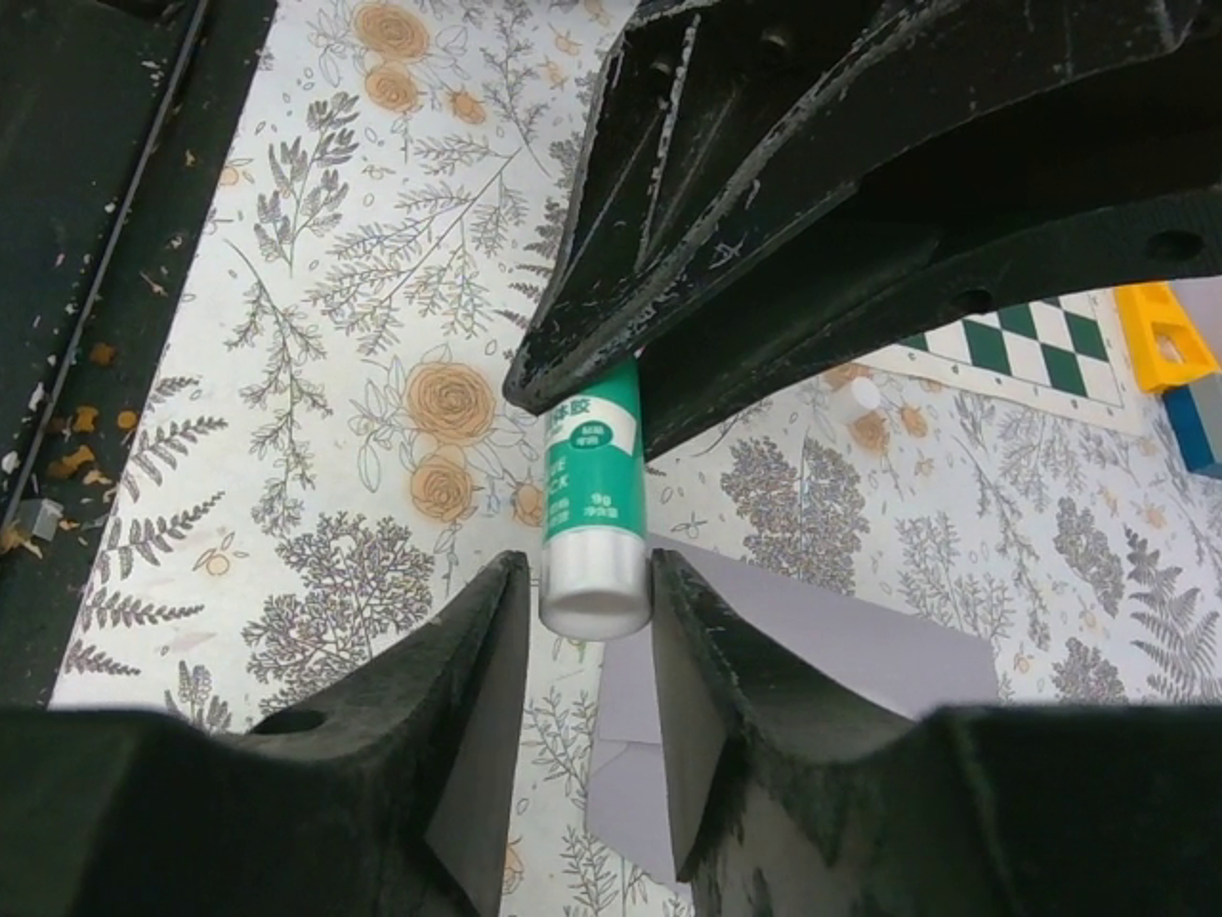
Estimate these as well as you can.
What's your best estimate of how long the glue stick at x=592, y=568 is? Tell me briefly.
I'd guess 4.7 centimetres.
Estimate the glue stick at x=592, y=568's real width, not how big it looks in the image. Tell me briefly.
It's about 1.7 centimetres across.
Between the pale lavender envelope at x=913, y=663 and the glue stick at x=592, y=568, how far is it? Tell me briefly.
approx 32.8 centimetres
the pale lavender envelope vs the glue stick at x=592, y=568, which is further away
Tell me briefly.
That would be the pale lavender envelope.
